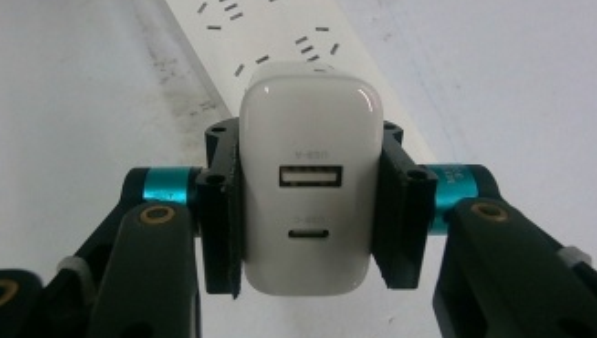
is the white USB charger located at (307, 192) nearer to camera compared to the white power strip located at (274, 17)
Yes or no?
Yes
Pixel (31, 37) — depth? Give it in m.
Somewhere near 0.228 m.
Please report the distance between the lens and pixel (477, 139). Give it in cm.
26.6 cm from the camera.
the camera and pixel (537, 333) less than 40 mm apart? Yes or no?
No
